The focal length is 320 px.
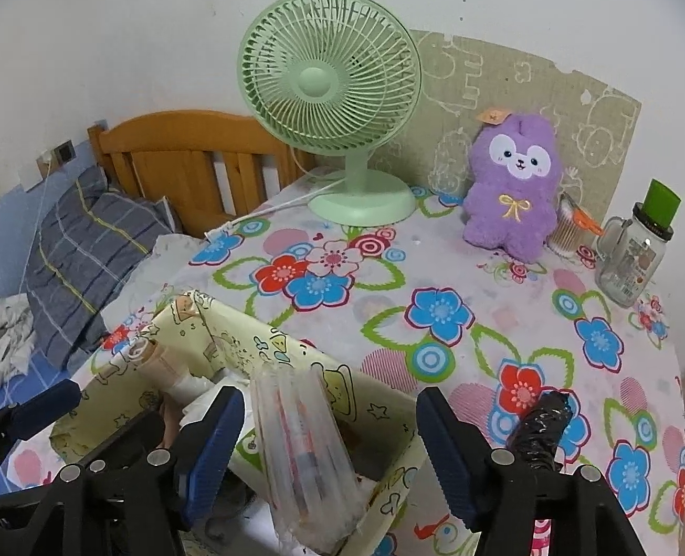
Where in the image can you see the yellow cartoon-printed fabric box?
(248,339)

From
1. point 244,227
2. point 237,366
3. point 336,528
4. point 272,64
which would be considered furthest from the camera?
point 244,227

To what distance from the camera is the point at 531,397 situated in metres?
0.257

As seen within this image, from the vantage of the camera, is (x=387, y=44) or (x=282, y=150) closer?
(x=387, y=44)

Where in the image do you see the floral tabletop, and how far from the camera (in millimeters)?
(489, 287), 372 millimeters

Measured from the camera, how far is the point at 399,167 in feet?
1.876

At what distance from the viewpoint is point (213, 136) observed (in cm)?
66.6

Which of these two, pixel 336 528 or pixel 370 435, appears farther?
pixel 370 435

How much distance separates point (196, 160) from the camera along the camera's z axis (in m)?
0.746

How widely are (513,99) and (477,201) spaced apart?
19.3 cm

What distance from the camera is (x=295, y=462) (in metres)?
0.129

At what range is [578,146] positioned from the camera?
38.3 cm

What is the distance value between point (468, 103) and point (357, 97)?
0.246 metres

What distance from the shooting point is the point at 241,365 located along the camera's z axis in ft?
0.781

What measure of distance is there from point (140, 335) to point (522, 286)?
1.363 feet

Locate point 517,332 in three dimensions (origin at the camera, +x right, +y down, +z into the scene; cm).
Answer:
(19.5, 5.6, 31.8)

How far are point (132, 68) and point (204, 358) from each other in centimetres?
94.7

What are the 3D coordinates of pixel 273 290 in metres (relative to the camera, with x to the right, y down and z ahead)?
(-0.079, 0.014, 0.366)

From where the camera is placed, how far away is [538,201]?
0.373m

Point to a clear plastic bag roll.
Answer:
(308, 455)
